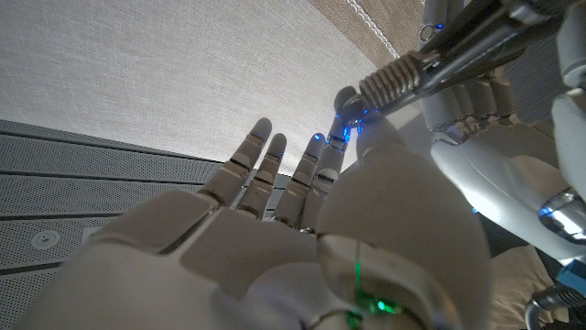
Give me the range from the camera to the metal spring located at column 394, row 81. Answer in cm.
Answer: 10.9 cm
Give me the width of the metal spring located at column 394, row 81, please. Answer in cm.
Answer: 1.7 cm
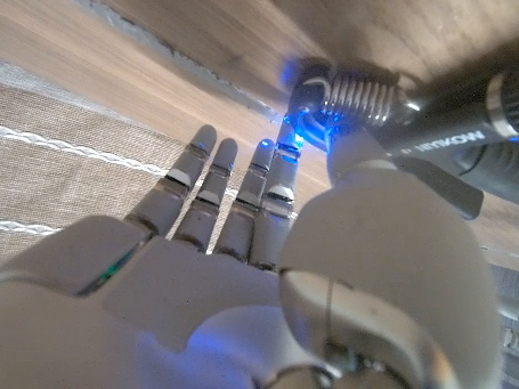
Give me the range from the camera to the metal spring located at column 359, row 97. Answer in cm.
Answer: 10.3 cm
